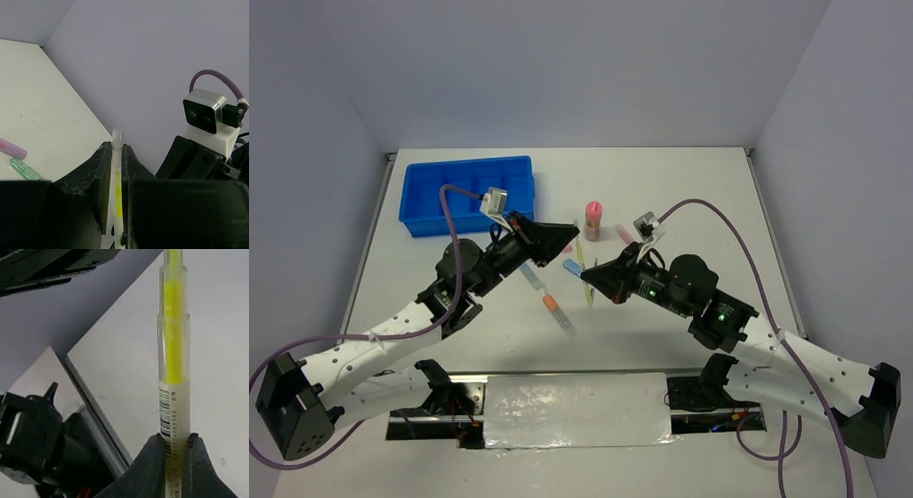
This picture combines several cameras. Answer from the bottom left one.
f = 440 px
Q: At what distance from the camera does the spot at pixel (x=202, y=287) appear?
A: 0.621 m
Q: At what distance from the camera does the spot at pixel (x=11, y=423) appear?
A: 0.476 m
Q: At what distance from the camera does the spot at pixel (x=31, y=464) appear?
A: 0.471 m
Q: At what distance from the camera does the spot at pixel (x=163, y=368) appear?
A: 0.135 m
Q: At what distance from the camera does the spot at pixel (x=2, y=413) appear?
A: 0.475 m
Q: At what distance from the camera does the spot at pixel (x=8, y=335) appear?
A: 0.769 m
